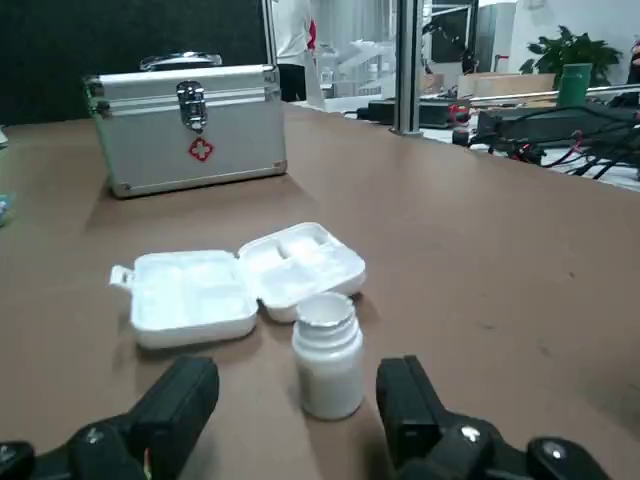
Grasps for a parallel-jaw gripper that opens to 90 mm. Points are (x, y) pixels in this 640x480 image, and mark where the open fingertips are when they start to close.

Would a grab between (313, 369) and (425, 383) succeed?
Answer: No

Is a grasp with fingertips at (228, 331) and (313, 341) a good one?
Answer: No

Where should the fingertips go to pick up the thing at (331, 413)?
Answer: [[274, 367], [384, 360]]

